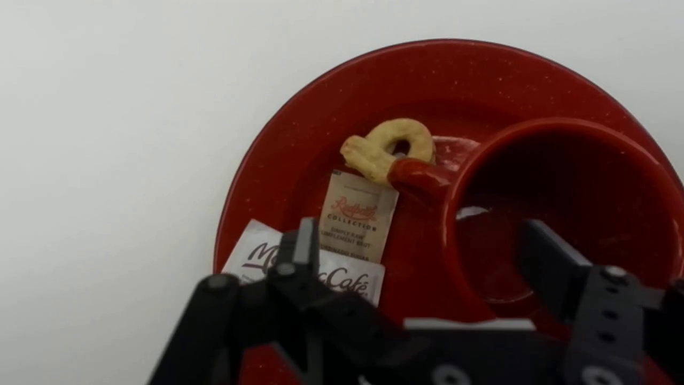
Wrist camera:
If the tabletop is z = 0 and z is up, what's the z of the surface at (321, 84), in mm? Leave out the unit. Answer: 22
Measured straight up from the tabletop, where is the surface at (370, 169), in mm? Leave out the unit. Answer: 22
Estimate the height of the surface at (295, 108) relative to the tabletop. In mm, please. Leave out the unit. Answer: 21
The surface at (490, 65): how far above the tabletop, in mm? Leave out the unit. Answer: 23
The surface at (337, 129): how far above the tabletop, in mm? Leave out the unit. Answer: 16
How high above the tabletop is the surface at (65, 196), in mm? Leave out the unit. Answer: 0
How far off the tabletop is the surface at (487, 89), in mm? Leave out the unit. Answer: 19
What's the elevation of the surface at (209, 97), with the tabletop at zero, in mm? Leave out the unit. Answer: 0
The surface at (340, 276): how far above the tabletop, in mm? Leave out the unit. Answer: 18
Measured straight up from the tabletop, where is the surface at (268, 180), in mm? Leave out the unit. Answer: 18
